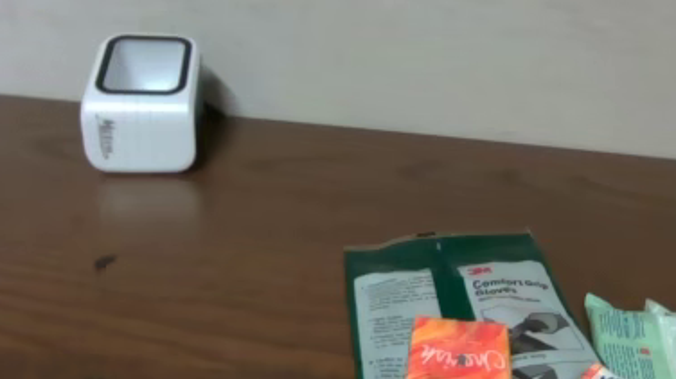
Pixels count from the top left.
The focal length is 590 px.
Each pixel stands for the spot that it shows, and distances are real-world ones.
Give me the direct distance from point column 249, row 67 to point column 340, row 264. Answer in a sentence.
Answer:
The real-world distance between point column 249, row 67 and point column 340, row 264 is approximately 0.29 metres.
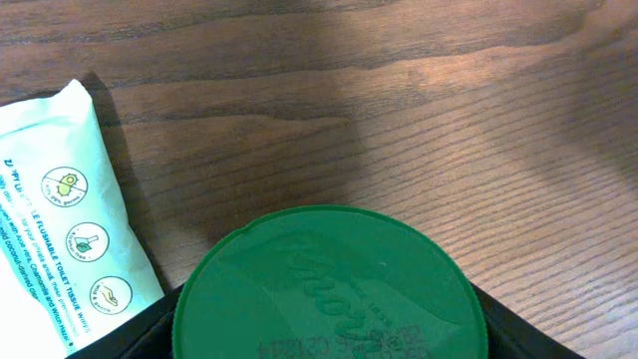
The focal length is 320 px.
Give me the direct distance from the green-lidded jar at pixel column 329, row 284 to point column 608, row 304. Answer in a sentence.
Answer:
The real-world distance between the green-lidded jar at pixel column 329, row 284 and point column 608, row 304 is approximately 0.19 metres.
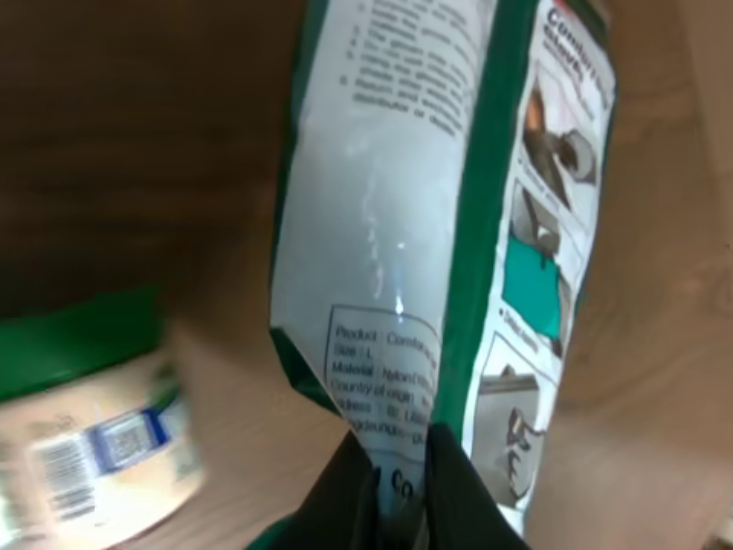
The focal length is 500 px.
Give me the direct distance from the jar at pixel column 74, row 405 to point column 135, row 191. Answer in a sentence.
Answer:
The real-world distance between the jar at pixel column 74, row 405 and point column 135, row 191 is approximately 0.11 metres.
